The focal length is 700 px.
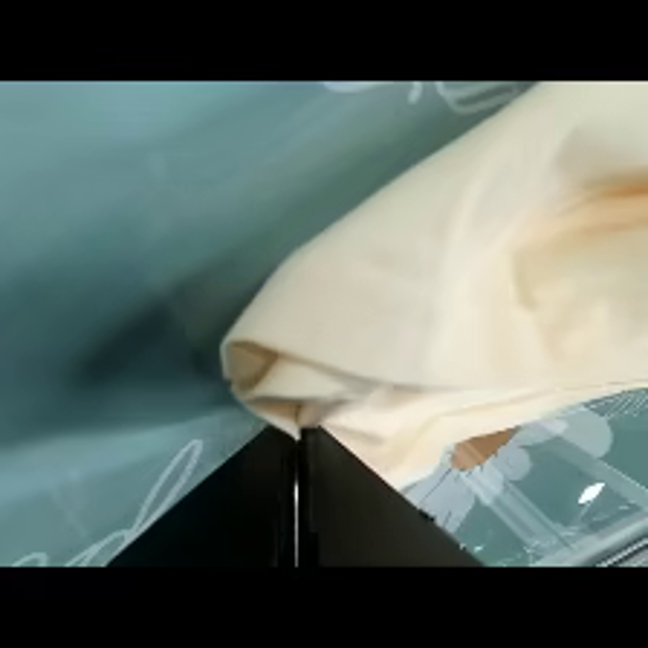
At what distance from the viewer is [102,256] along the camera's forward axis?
0.358 feet

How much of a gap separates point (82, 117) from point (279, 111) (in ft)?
0.10

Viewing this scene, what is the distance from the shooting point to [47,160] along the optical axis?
0.10 m

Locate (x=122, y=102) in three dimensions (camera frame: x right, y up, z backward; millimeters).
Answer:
(-25, 33, -98)

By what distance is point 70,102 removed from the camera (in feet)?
0.31

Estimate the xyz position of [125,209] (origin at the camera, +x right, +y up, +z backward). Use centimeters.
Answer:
(-2.7, 1.9, -10.7)

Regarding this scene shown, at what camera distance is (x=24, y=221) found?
10.1cm

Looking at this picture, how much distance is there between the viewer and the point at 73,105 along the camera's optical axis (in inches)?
3.73

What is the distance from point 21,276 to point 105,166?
0.83 inches

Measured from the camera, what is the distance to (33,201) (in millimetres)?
100

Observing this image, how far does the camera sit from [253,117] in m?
0.11

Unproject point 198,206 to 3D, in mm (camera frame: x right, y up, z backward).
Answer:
(-17, 21, -112)

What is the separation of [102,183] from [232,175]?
0.83 inches

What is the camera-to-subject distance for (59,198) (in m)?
0.10

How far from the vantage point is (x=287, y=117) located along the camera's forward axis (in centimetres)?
11.2

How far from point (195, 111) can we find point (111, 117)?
1.3 centimetres
